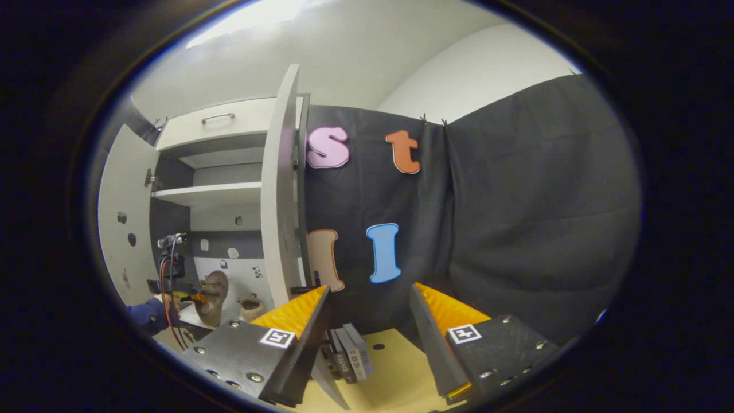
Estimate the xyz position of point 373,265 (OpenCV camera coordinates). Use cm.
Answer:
(2.3, 28.5, 79.9)

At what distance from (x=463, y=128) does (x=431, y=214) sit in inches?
23.91

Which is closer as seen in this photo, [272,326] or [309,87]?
[272,326]

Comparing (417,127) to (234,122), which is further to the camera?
(417,127)

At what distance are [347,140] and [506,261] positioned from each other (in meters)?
0.969

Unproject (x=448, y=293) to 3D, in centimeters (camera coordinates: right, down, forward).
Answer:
(44.7, 52.3, 85.8)

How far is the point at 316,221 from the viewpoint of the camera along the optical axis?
2.455 ft

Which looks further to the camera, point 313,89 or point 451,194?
point 313,89

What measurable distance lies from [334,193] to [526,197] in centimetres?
83.8

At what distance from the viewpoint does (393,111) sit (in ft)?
6.166

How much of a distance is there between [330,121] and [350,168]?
31.0 centimetres

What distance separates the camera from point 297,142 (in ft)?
1.368

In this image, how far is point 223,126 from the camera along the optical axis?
340 mm

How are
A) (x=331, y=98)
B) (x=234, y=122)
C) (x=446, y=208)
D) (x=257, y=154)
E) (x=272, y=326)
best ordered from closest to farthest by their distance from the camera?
1. (x=272, y=326)
2. (x=234, y=122)
3. (x=257, y=154)
4. (x=446, y=208)
5. (x=331, y=98)

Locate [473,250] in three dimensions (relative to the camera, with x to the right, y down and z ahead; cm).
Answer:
(51.3, 22.3, 76.9)

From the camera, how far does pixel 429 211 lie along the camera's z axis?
87.3 cm

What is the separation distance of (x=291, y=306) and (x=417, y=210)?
83.0 cm

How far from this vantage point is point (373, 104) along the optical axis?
89.46 inches

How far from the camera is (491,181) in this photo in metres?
0.717

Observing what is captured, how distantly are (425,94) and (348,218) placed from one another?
1.571 metres

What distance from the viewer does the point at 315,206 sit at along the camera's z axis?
2.467 ft

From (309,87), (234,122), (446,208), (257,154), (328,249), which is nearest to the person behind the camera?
(234,122)

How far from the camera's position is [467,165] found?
85.1 cm
